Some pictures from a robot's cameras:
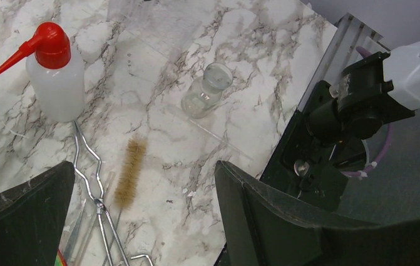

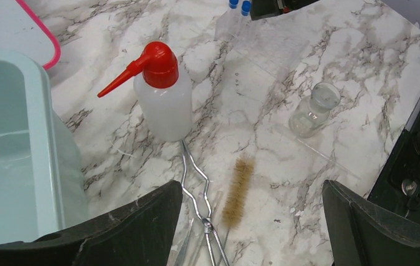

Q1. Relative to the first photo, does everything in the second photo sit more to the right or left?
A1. Right.

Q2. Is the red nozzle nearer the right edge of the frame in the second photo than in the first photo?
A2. Yes.

